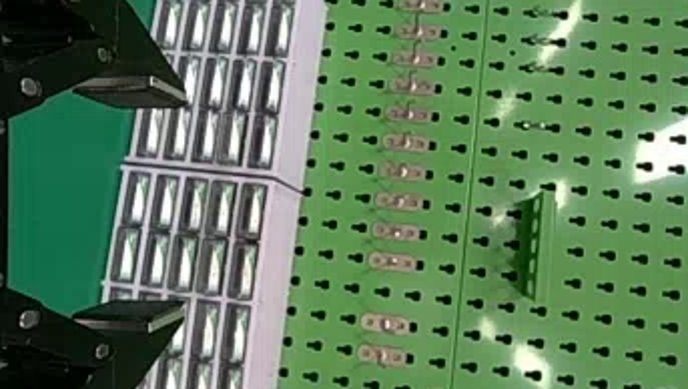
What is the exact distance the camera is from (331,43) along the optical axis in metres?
0.769

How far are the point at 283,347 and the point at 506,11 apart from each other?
0.684 metres

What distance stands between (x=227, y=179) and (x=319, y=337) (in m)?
0.299

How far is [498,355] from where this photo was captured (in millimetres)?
656

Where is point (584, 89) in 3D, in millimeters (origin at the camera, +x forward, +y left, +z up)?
(692, -398, 174)

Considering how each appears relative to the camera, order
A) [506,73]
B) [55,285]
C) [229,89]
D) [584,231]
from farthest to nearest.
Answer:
[506,73], [584,231], [229,89], [55,285]

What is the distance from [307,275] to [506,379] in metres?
0.354

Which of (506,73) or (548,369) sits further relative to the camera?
(506,73)

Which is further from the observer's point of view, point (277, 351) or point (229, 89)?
point (277, 351)

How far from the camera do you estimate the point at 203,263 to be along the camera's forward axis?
1.901 ft

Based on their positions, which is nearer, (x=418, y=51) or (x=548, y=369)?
(x=548, y=369)

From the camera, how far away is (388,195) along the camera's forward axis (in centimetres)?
71.4

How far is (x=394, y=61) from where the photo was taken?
0.747 m

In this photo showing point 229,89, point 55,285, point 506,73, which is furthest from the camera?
point 506,73

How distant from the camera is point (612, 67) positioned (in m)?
0.689

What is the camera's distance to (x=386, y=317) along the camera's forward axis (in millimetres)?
690

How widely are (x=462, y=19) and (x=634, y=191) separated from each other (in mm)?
403

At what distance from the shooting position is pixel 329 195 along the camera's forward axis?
2.466 feet

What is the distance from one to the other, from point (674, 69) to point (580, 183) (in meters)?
0.247

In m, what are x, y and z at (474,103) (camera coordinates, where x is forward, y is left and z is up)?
(0.716, -0.219, 0.153)

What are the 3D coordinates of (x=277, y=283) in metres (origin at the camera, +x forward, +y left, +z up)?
(0.653, 0.098, -0.134)

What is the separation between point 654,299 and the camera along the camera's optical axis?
24.89 inches

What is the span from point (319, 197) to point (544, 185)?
37.1 cm
